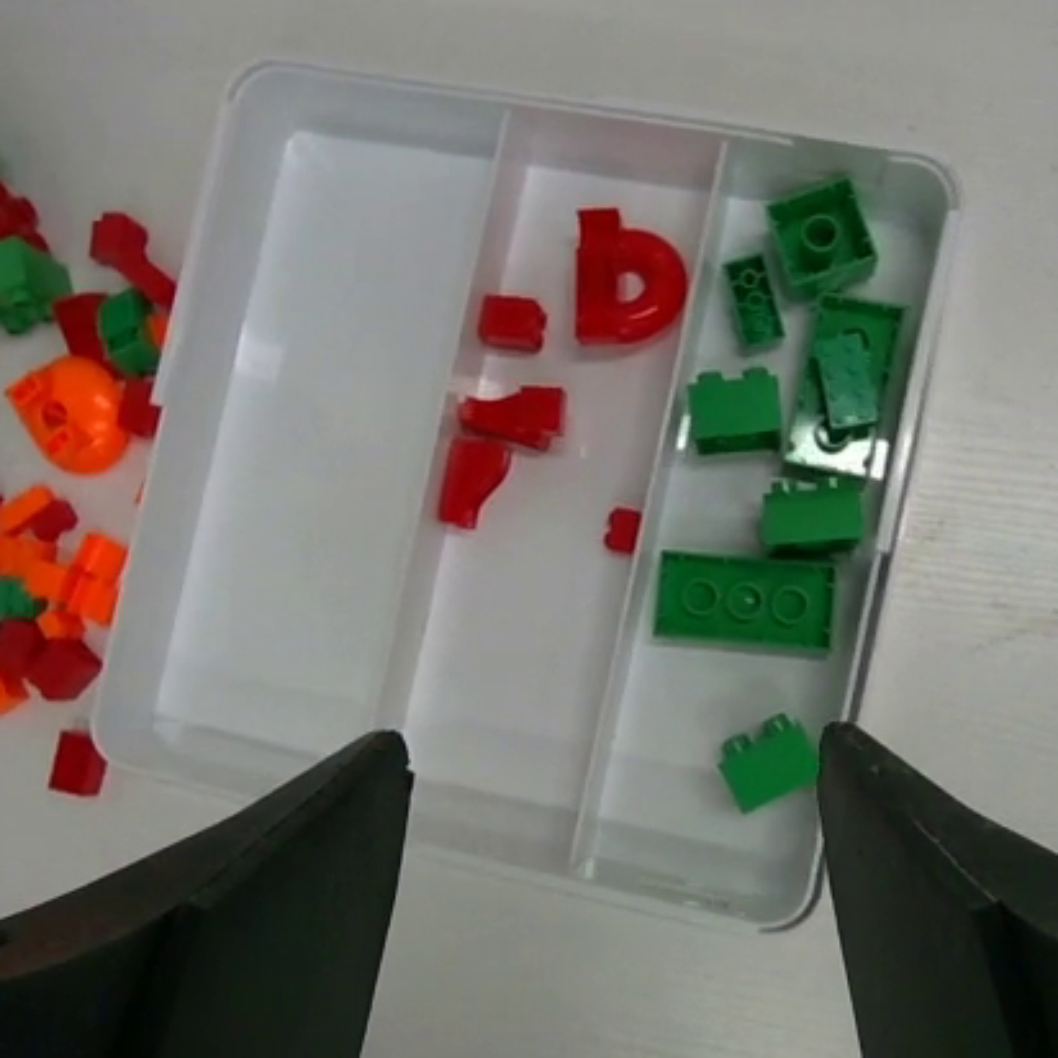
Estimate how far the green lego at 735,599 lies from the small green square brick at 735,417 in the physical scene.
That's roughly 6.5 cm.
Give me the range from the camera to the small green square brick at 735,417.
34.6 cm from the camera.
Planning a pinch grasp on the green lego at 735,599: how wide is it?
3.1 cm, roughly.
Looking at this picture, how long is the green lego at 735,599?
Around 6.2 cm, longest side.
